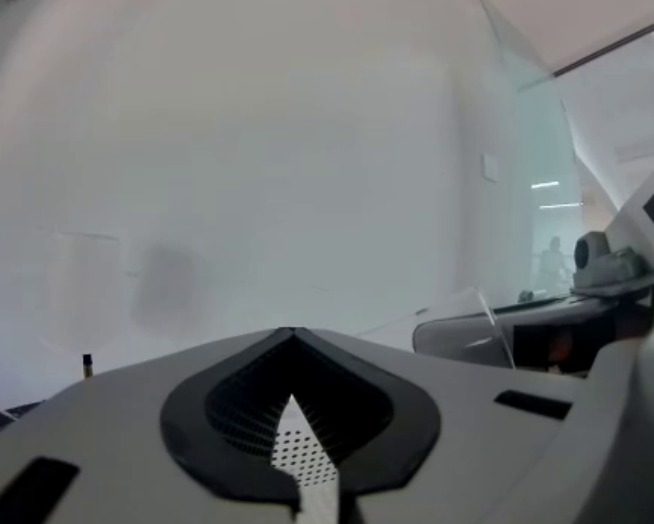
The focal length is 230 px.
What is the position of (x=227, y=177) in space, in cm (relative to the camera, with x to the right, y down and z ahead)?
(-20.7, -17.3, 42.6)

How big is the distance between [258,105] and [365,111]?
27.7cm

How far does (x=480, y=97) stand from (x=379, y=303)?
33.10 inches

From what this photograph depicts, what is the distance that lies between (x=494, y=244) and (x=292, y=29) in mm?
925

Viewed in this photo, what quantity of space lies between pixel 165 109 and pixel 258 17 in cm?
37.1

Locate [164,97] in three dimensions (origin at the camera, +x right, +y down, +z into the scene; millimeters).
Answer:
(-360, -358, 344)

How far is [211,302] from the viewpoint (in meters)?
0.452

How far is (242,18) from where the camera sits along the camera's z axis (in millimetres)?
361

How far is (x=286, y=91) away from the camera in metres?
0.436

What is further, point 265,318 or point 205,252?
point 265,318

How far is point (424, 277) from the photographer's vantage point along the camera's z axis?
629 mm

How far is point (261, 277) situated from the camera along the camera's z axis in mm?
480

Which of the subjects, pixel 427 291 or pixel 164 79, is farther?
pixel 427 291

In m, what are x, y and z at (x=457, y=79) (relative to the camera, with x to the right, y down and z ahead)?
(0.500, -0.615, 0.613)

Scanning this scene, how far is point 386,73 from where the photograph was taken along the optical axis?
0.517 meters

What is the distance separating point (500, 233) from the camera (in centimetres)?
73.8

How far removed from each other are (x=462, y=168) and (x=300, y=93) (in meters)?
0.541

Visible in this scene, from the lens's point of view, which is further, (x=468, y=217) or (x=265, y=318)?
(x=468, y=217)

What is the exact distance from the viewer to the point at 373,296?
1.898ft

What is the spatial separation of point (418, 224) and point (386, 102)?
1.139 feet

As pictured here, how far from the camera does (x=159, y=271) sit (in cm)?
40.6
